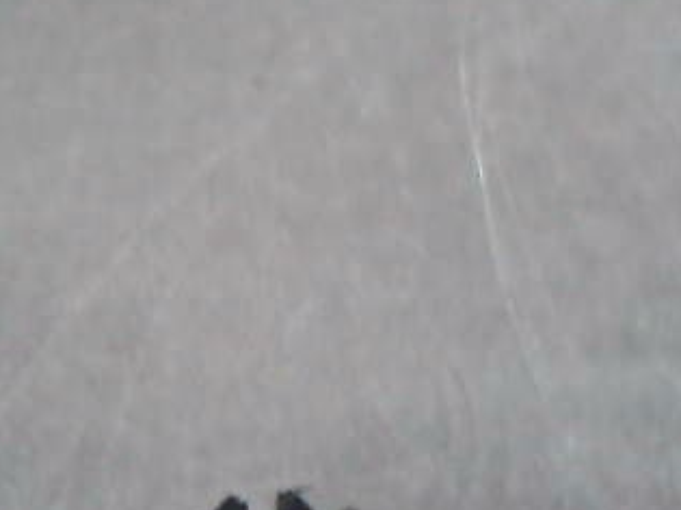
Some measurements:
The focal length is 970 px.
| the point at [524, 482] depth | 26.2 cm |
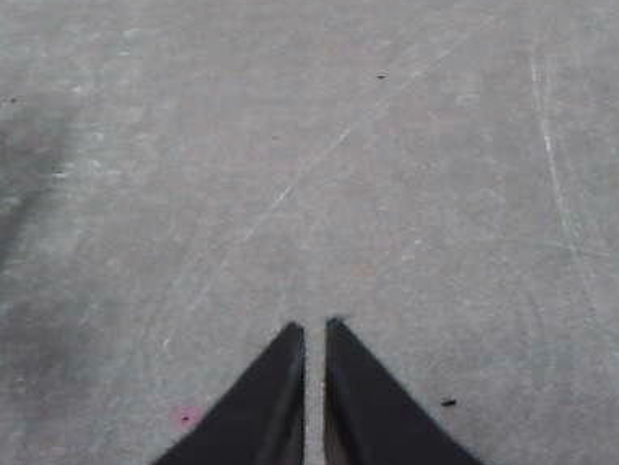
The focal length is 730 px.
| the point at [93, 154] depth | 38.7 cm |
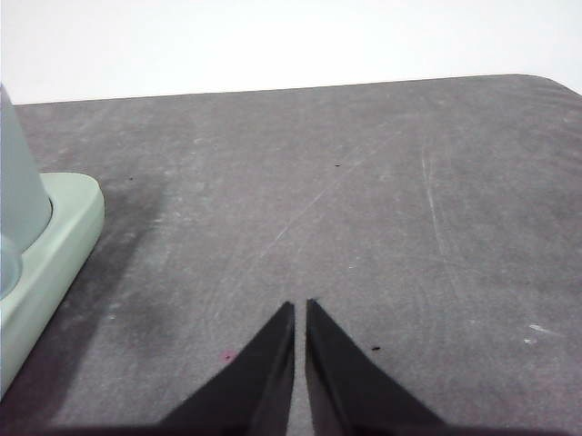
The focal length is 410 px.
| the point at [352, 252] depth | 32.3 cm |
